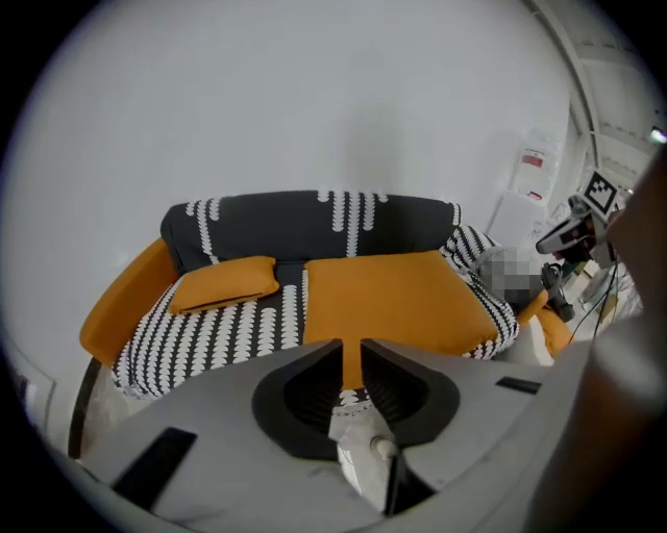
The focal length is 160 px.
Query: Which one's nearer, the point at 269,198 or the large cushion seen at 391,296?
[A] the large cushion seen at 391,296 [B] the point at 269,198
Result: [A]
Query: Which one is farther, camera-wise: the small cushion seen at 222,283 or the point at 398,216?
[A] the point at 398,216 [B] the small cushion seen at 222,283
Result: [A]
Query: What's the depth of the point at 374,194 in this frame?
[A] 1418 mm [B] 3111 mm [C] 646 mm
Result: [C]
Query: Looking at this photo, what's the depth of the point at 369,405?
[A] 200 mm [B] 140 mm [C] 97 mm [D] 286 mm
Result: [D]
Query: Checking: how far is the point at 248,344 from my camera right now?
[A] 345 mm [B] 158 mm
Result: [A]
Query: Straight-line distance, the large cushion seen at 391,296 to the small cushion seen at 222,283?
[A] 912 mm [B] 464 mm [C] 1790 mm [D] 236 mm
Result: [B]
